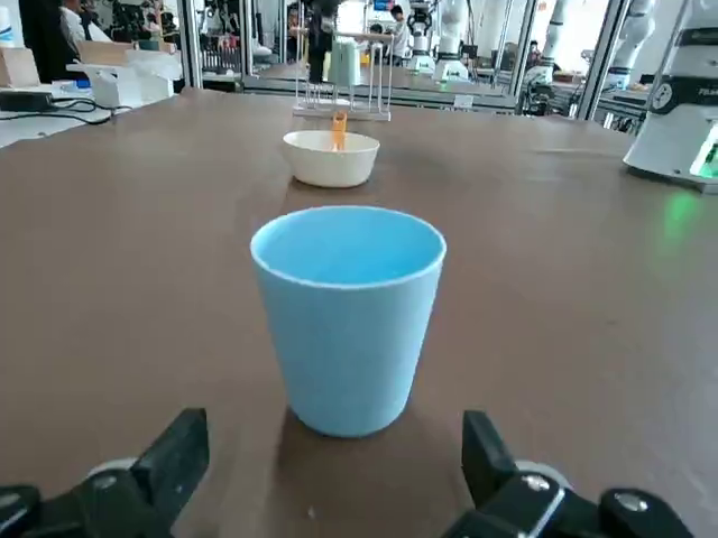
The cup sits 3.9 cm from the gripper's fingertips.
